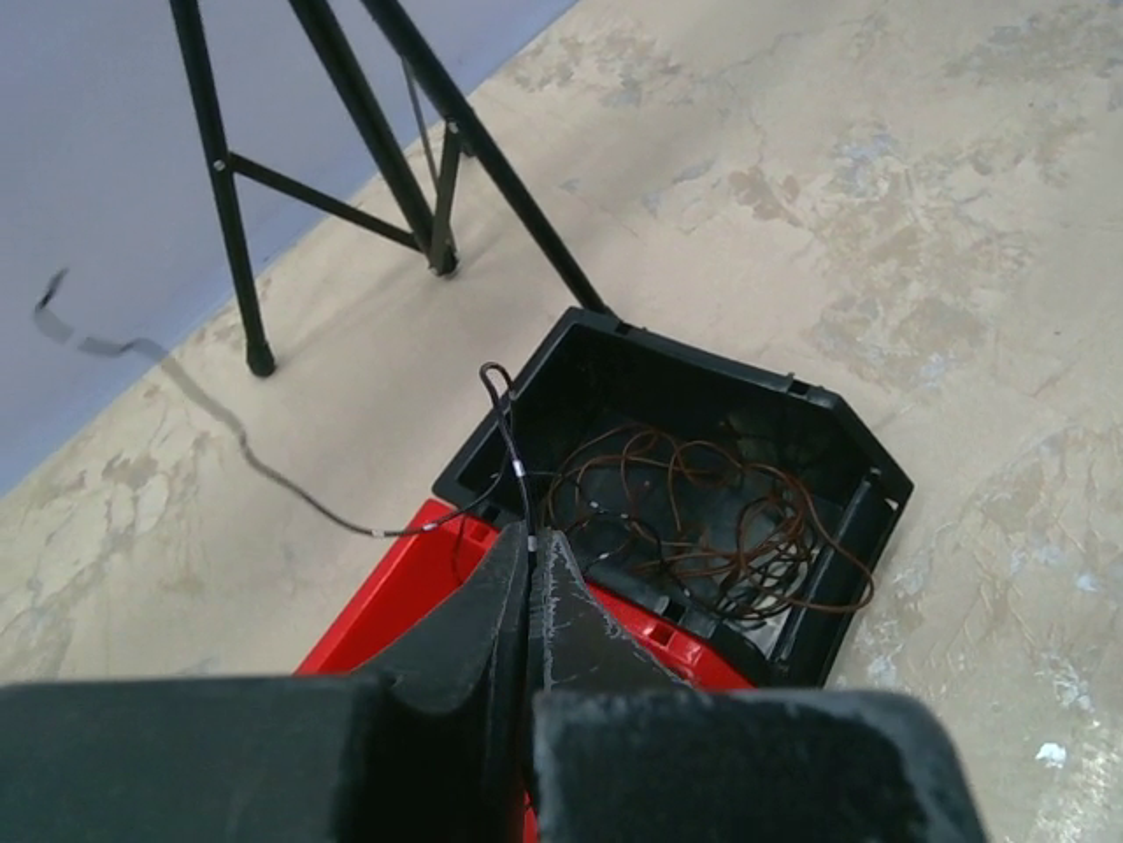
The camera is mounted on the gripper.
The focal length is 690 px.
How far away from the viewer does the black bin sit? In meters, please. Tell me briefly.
It's 0.367 m away.
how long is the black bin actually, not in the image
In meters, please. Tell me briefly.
I'd put the black bin at 0.167 m.
